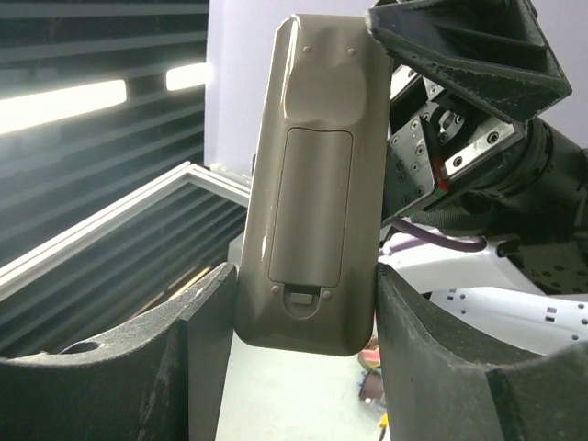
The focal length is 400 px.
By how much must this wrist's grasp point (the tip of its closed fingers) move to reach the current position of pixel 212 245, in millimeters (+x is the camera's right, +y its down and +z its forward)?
(-950, 279, 4604)

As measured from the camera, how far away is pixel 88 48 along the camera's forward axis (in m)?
2.370

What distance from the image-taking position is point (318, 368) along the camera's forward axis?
315.5cm

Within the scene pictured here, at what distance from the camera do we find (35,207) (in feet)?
8.624

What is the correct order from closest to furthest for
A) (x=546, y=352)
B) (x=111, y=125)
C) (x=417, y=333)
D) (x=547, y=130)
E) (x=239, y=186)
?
(x=417, y=333) → (x=547, y=130) → (x=546, y=352) → (x=239, y=186) → (x=111, y=125)

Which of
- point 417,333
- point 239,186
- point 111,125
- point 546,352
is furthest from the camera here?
point 111,125

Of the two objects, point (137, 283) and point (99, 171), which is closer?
point (99, 171)

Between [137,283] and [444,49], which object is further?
[137,283]

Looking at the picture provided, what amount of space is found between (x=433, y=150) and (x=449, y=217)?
9.7 cm

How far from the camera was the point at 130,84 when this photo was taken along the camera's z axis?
278.6cm

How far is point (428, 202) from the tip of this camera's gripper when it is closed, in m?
0.085

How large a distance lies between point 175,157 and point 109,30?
4.346 ft

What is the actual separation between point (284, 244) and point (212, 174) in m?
0.824

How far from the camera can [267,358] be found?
127.43 inches

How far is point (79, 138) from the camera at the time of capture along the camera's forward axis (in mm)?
2686

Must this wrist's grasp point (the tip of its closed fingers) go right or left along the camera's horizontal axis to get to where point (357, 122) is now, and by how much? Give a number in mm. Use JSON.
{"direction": "right", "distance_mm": 19}

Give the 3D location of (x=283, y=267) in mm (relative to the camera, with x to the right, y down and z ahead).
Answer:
(-3, 16, 136)

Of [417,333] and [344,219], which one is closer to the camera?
[417,333]

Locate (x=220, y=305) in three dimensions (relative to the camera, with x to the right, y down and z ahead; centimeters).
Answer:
(-2.2, 2.5, 12.1)

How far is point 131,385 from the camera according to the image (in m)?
0.068

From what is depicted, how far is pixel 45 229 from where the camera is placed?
109.33 inches

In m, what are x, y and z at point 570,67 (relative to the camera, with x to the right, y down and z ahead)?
(0.369, -0.204, 0.503)

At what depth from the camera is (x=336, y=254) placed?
135mm

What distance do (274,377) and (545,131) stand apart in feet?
10.453

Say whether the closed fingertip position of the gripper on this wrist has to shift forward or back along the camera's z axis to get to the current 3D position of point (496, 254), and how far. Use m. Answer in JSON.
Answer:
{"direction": "forward", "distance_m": 0.143}

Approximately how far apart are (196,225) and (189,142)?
0.969 m

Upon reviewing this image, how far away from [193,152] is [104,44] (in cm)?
144.4
